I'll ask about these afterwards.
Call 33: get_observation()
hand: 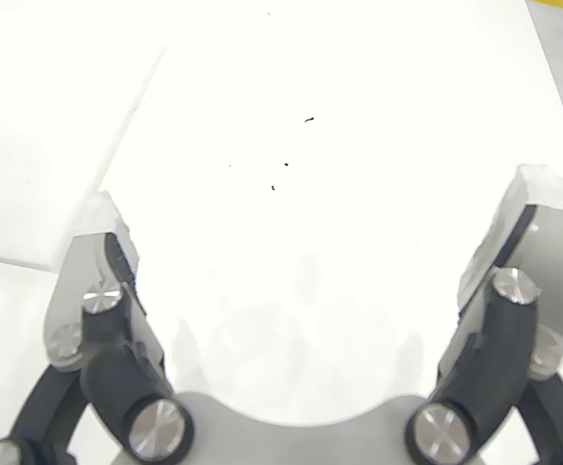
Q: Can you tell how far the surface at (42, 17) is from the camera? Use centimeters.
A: 30.2 centimetres
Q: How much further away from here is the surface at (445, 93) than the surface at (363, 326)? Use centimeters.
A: 8.3 centimetres
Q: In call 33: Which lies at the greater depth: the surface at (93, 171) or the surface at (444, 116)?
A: The surface at (444, 116)
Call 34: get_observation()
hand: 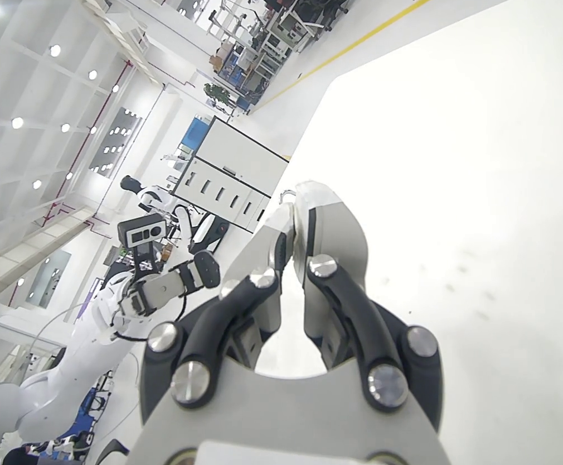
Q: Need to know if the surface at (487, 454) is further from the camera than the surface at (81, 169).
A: No
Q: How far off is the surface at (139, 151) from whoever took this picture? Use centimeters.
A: 601.2 centimetres
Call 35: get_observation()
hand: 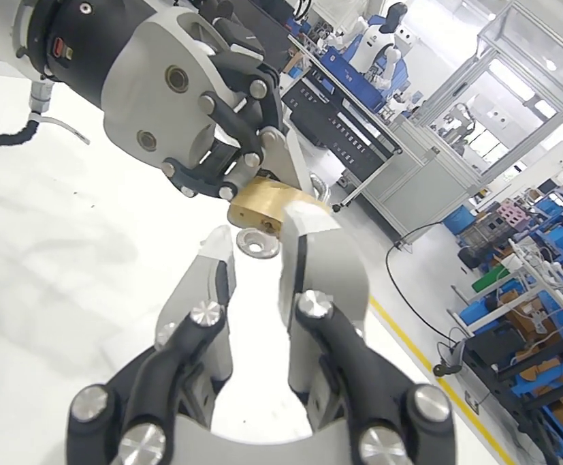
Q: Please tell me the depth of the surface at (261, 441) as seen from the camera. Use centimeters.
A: 30.4 centimetres
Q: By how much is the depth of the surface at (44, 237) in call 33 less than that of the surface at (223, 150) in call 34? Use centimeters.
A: 248.9 centimetres
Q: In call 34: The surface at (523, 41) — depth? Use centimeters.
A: 22.2 centimetres
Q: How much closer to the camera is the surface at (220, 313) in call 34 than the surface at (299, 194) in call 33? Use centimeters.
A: 17.6 centimetres
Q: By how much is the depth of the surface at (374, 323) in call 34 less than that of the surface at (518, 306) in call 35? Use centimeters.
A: 279.2 centimetres
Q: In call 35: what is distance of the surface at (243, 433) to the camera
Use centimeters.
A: 29.7 centimetres
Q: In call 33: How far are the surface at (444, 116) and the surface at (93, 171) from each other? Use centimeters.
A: 26.6 centimetres
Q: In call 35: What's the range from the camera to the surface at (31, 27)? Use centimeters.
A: 15.7 centimetres
